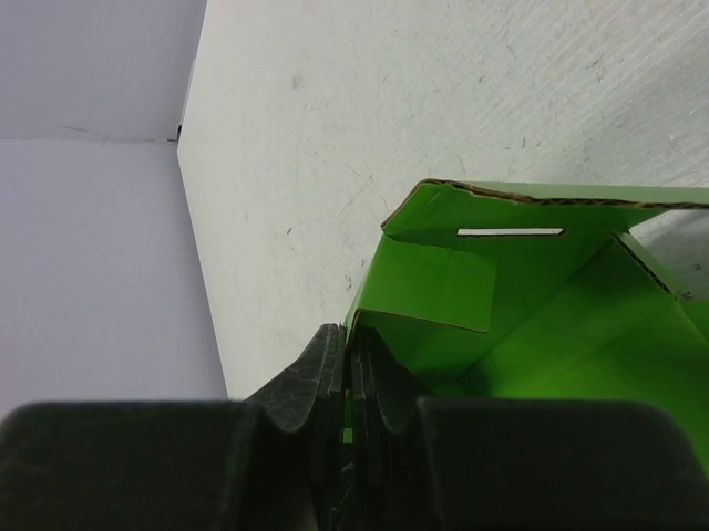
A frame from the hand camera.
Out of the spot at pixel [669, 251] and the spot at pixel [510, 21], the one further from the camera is the spot at pixel [510, 21].
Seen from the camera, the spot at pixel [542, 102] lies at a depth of 17.0 centimetres.
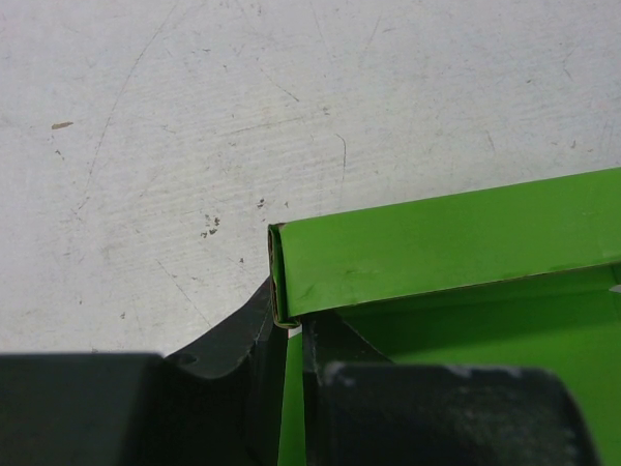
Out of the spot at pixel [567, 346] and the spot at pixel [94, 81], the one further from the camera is the spot at pixel [94, 81].
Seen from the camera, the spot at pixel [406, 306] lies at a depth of 16.5 centimetres.
